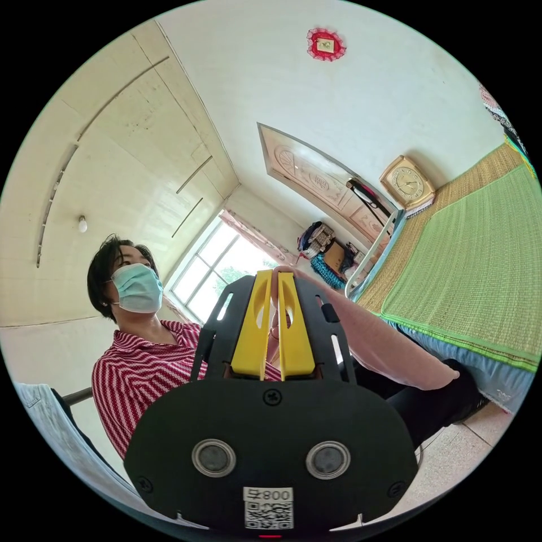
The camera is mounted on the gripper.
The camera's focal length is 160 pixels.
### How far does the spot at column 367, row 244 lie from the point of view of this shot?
6.9ft

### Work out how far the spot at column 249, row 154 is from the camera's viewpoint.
6.7ft

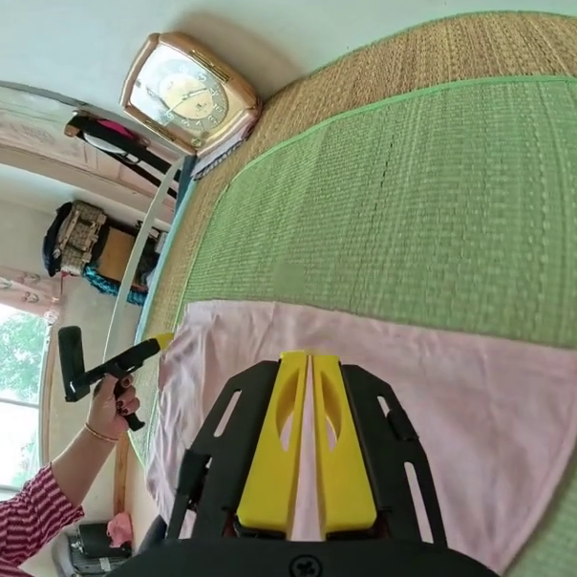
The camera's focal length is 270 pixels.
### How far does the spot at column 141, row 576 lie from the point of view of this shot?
0.1ft

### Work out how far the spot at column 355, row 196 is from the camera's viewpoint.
1.0ft

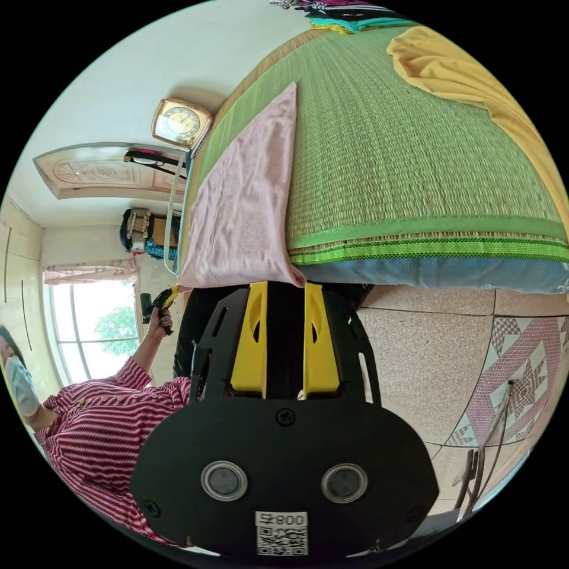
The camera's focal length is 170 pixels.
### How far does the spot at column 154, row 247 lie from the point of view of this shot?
6.3ft

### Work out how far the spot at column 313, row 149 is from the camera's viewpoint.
0.6ft

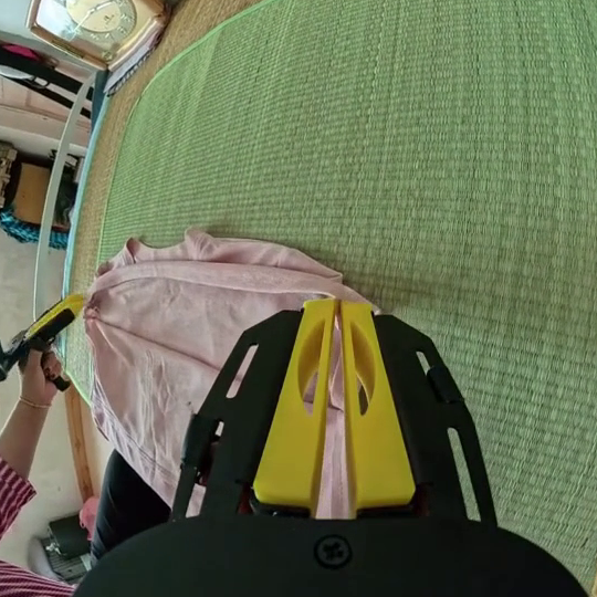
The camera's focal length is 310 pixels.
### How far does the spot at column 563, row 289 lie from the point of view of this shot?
0.5ft

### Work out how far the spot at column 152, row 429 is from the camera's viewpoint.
1.3ft

